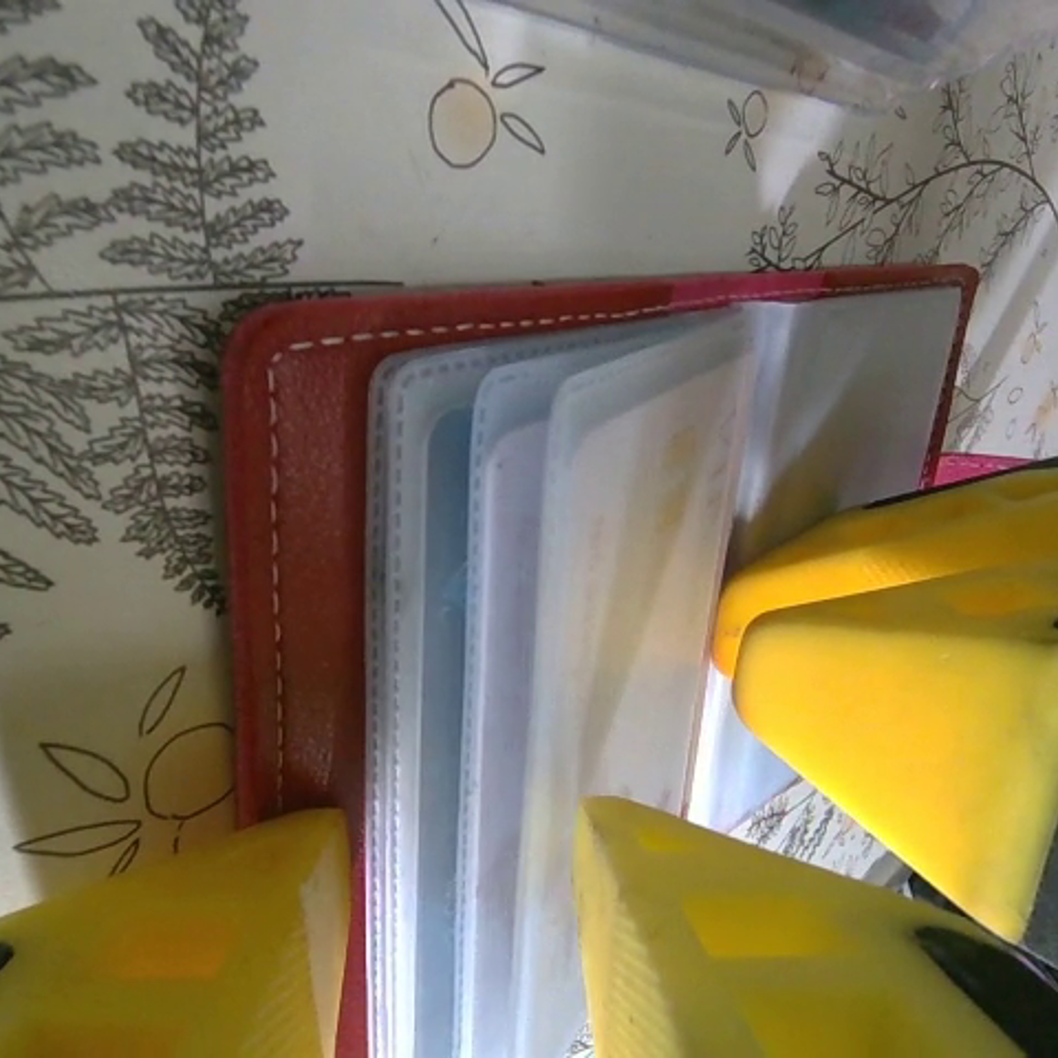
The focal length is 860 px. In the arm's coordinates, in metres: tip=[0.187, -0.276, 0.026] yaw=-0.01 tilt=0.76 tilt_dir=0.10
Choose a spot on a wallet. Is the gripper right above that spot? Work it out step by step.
Wallet: pixel (408, 430)
Going straight down, the gripper lands at: (442, 831)
Offset right in the picture ≈ -0.002 m
Offset up in the picture ≈ 0.046 m
Picture right, in the arm's axes = (cos(yaw), sin(yaw)) = (cos(-0.01), sin(-0.01)) = (1.000, -0.010)
Picture up, in the arm's axes = (-sin(yaw), cos(yaw)) = (0.010, 1.000)
Move = offset right * picture right + offset up * picture up = -0.002 * (1.000, -0.010) + 0.046 * (0.010, 1.000) = (-0.002, 0.046) m
Goal = tip + move = (0.187, -0.276) + (-0.002, 0.046) = (0.185, -0.230) m
Length of the move = sqrt((-0.002)^2 + 0.046^2) = 0.046 m
Lined up (within 0.02 m)? 0.046 >= 0.02, so no
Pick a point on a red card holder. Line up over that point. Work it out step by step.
Red card holder: pixel (300, 362)
Going straight down, the gripper lands at: (442, 831)
Offset right in the picture ≈ -0.011 m
Offset up in the picture ≈ 0.053 m
Picture right, in the arm's axes = (cos(yaw), sin(yaw)) = (cos(-0.01), sin(-0.01)) = (1.000, -0.010)
Picture up, in the arm's axes = (-sin(yaw), cos(yaw)) = (0.010, 1.000)
Move = offset right * picture right + offset up * picture up = -0.011 * (1.000, -0.010) + 0.053 * (0.010, 1.000) = (-0.010, 0.053) m
Goal = tip + move = (0.187, -0.276) + (-0.010, 0.053) = (0.177, -0.223) m
Length of the move = sqrt((-0.010)^2 + 0.053^2) = 0.054 m
Already lined up (within 0.02 m)? 0.054 >= 0.02, so no
